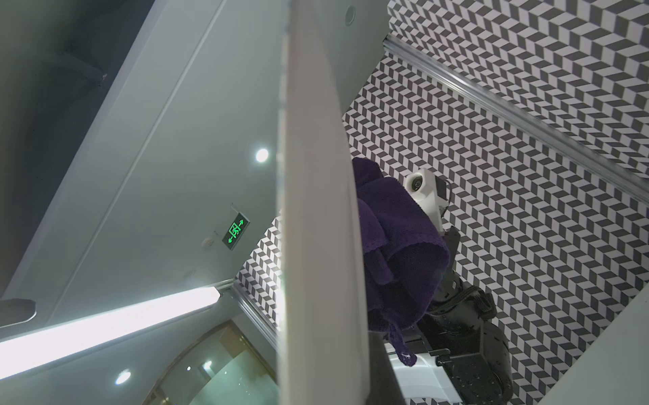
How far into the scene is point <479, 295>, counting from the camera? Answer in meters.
~0.291 m
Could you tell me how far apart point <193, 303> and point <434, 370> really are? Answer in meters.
~0.671 m
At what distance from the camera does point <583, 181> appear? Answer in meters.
~0.600 m
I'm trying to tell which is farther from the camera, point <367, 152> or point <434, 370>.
point <367, 152>
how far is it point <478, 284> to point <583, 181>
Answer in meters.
~0.371 m
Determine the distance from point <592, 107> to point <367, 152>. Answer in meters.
~0.525 m
